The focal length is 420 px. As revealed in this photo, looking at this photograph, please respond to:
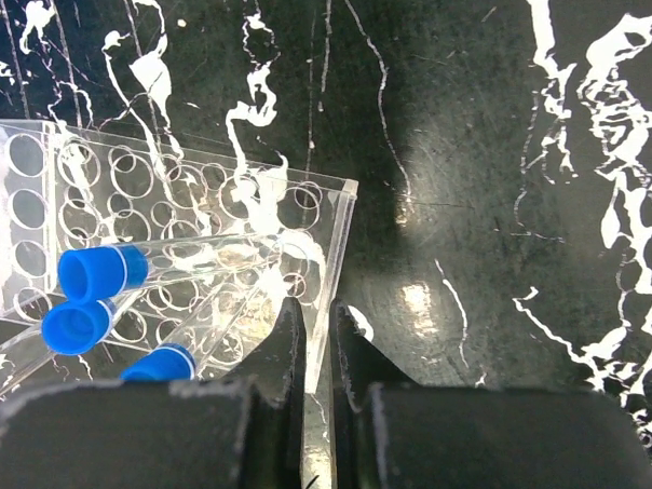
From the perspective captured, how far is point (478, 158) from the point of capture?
0.166 metres

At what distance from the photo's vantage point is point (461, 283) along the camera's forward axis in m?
0.181

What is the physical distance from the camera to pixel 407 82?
160 millimetres

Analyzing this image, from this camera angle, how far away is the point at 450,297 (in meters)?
0.183

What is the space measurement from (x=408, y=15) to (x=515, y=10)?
0.124ft

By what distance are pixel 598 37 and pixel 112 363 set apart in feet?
0.808

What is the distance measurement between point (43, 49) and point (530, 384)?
250 millimetres

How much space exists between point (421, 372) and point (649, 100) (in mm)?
141

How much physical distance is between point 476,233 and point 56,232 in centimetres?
18.0

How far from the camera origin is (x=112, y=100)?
6.65 inches

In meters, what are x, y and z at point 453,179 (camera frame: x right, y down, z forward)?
(0.051, -0.026, 0.169)

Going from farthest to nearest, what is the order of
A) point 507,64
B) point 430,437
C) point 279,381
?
point 507,64 → point 279,381 → point 430,437

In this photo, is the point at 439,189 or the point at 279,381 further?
the point at 439,189

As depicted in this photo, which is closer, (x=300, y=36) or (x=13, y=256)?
(x=300, y=36)

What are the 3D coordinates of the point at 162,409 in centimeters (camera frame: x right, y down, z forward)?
(-1.3, 1.3, 3.2)

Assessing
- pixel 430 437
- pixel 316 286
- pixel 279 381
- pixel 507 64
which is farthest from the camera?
pixel 316 286

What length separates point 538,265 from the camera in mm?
176

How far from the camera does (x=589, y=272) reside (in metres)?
0.176

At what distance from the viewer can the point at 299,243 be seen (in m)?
0.180

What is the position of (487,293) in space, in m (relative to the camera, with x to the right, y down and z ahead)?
(0.069, 0.021, 0.181)

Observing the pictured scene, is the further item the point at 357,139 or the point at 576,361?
the point at 576,361

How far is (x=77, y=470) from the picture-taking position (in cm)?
2.9

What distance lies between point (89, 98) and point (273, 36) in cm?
7.9
